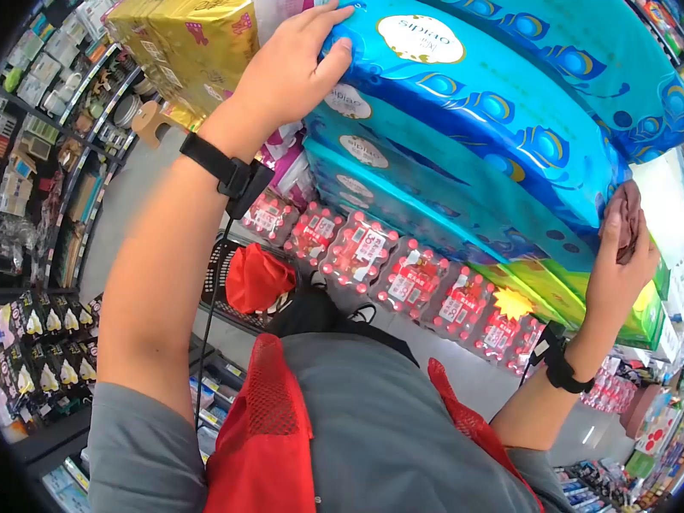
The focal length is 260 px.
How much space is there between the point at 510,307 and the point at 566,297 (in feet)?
0.89

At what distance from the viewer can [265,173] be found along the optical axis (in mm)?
281

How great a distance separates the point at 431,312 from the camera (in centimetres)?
88.2

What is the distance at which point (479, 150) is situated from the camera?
23.3 centimetres

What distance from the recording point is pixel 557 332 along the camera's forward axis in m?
0.25

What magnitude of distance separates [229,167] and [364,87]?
0.16 metres

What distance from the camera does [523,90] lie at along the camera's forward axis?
19.3 cm

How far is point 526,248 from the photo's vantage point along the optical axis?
38.3cm

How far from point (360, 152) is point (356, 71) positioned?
0.23 m

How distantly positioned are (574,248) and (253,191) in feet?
1.41

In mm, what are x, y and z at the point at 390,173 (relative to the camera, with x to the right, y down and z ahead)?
(89, -153, 461)

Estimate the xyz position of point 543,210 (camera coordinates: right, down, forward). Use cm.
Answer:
(24.6, -5.4, 24.8)

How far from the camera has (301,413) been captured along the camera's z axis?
8.94 inches

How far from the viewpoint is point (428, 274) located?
800 mm

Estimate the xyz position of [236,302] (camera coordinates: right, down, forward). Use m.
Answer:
(-0.496, 0.216, 1.149)

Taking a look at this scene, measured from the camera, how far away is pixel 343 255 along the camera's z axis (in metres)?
0.79

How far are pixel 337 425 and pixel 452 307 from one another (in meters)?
0.66
